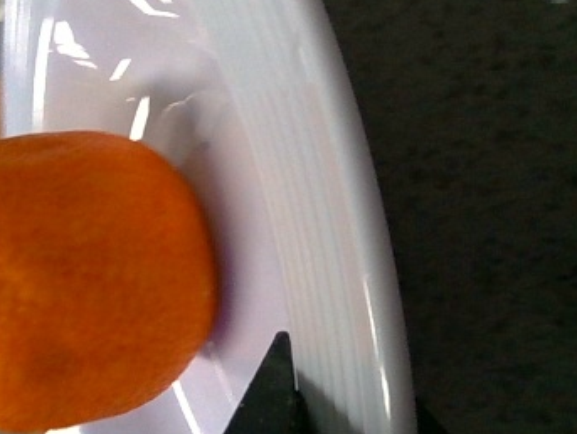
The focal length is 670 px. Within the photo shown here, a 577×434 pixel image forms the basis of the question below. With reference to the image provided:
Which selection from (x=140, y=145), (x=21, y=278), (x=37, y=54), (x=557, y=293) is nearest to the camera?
(x=557, y=293)

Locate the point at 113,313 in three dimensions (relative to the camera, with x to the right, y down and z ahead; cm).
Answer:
(-3.6, 2.0, 13.5)

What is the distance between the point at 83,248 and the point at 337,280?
0.257 feet

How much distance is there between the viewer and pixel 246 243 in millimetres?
144

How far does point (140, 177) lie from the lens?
14.9 centimetres

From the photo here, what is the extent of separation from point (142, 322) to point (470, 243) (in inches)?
2.69

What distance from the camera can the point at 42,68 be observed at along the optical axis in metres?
0.200

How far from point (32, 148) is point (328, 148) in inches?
3.95

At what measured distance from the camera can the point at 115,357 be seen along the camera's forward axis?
138mm

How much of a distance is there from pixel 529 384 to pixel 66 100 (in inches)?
6.00

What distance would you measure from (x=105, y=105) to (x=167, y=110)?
0.033 metres

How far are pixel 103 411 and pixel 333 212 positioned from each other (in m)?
0.100

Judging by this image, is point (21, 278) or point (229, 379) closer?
point (21, 278)

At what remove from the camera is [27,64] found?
20.4 cm

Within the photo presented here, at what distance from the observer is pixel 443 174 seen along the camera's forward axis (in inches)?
4.69

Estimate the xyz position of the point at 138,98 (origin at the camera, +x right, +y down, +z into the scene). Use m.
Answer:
(-0.040, -0.031, 0.174)

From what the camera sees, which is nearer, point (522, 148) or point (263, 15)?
point (263, 15)

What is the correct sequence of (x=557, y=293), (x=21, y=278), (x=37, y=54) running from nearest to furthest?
(x=557, y=293)
(x=21, y=278)
(x=37, y=54)

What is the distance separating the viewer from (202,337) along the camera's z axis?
156 millimetres

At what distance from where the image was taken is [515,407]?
4.51 inches

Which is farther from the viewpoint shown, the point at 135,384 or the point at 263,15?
the point at 135,384

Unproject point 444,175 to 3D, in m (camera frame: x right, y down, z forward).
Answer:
(0.027, -0.007, 0.119)

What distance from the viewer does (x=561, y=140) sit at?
10.1 cm
